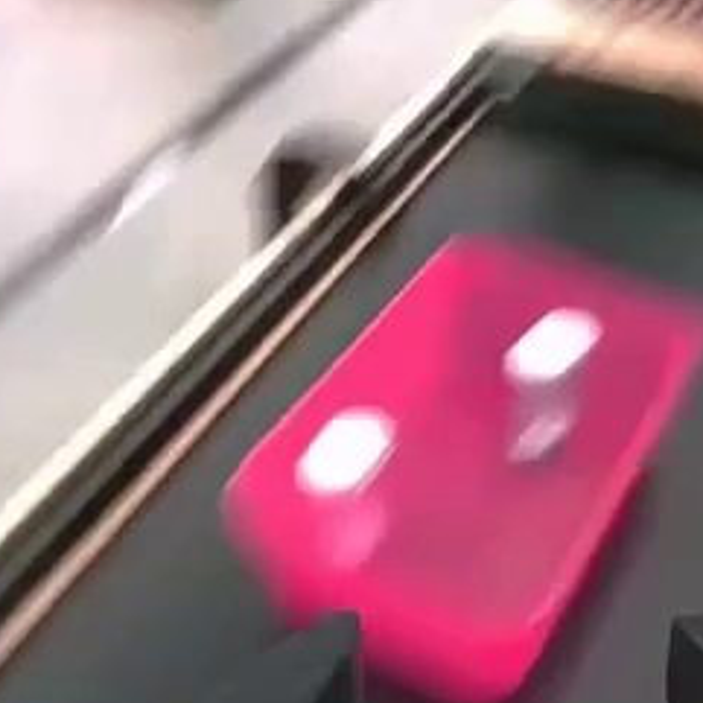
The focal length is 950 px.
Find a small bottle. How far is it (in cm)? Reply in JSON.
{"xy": [546, 360], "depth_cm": 40.0}
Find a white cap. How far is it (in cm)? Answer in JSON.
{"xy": [351, 447], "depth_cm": 36.2}
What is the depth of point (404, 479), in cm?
43.5
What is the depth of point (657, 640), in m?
0.38
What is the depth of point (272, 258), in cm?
52.7
